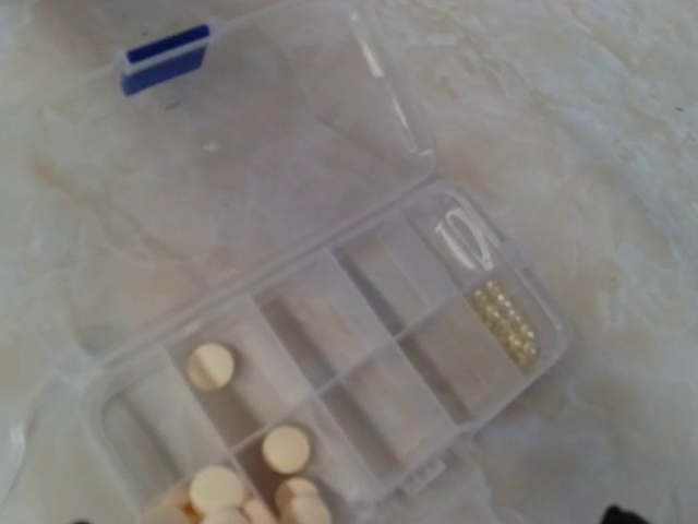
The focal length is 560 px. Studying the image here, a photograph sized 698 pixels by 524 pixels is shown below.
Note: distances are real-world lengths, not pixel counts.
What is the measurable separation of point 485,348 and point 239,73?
12.8cm

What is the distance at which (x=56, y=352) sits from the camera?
142mm

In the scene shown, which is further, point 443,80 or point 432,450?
point 443,80

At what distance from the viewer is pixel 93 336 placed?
0.478ft

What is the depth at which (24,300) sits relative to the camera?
0.476 feet

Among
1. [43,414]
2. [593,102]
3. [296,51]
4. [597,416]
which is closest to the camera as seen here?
[43,414]

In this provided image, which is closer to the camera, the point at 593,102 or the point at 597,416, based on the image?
the point at 597,416

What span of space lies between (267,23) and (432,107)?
0.072 m

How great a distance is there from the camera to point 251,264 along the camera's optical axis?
0.165 metres

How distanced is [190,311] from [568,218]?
5.46 inches

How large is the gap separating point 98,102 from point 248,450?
4.88 inches

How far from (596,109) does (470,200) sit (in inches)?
3.50

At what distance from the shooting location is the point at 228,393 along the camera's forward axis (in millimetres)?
148

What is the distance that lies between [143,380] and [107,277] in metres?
0.032

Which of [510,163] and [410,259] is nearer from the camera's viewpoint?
[410,259]

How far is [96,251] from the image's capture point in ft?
0.511

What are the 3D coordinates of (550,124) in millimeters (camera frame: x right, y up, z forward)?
(85, 56, 218)

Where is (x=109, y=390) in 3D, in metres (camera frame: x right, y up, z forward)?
(-0.063, -0.034, 0.141)

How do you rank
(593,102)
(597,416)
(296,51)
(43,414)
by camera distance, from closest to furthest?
(43,414), (597,416), (296,51), (593,102)

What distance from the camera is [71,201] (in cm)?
16.0

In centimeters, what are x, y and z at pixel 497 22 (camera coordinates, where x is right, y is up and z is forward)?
(7.1, 11.0, 23.8)

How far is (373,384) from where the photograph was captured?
15.8cm

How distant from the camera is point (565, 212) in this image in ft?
0.658
